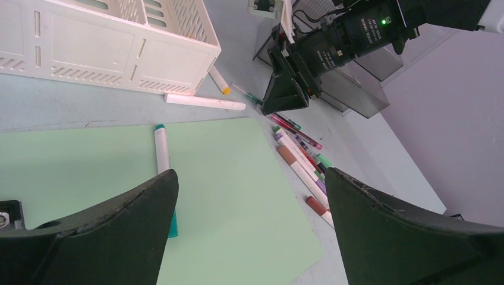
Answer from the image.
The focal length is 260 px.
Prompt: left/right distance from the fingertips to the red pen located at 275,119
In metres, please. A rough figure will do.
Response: 0.04 right

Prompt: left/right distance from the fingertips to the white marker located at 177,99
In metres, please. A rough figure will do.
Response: 0.09 left

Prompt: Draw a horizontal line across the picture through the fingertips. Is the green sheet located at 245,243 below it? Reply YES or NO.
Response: YES

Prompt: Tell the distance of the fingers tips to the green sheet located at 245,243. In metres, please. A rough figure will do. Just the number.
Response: 0.16

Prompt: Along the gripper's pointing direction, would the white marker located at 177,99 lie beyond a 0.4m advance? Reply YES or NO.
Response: NO

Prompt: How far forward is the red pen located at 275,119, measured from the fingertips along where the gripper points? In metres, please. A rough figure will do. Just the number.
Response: 0.22

